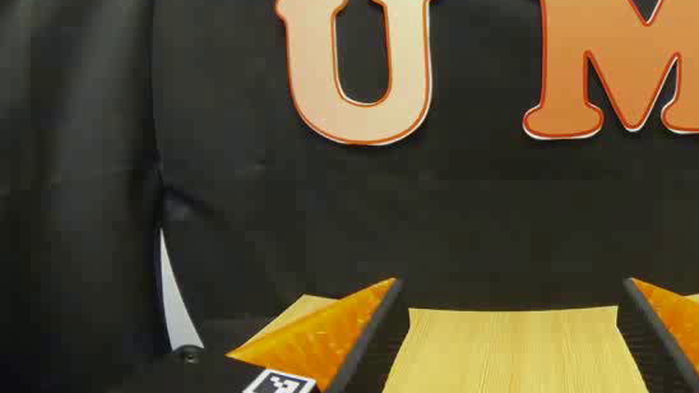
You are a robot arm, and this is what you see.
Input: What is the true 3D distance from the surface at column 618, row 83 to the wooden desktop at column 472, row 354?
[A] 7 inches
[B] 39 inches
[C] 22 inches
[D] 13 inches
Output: [C]
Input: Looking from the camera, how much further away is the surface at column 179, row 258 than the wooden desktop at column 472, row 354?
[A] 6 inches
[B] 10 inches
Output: [B]
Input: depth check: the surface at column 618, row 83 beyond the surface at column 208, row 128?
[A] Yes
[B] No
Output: [B]
